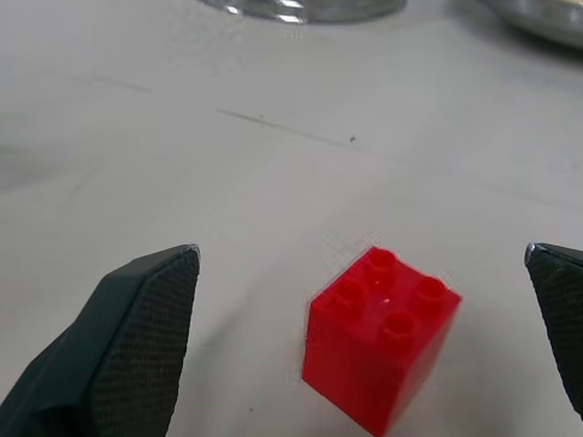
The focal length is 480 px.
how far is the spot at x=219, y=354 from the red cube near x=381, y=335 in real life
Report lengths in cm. about 5.8 cm
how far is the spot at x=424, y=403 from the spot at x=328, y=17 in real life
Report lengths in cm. about 34.4 cm
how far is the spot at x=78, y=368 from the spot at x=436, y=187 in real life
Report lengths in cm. about 19.3 cm
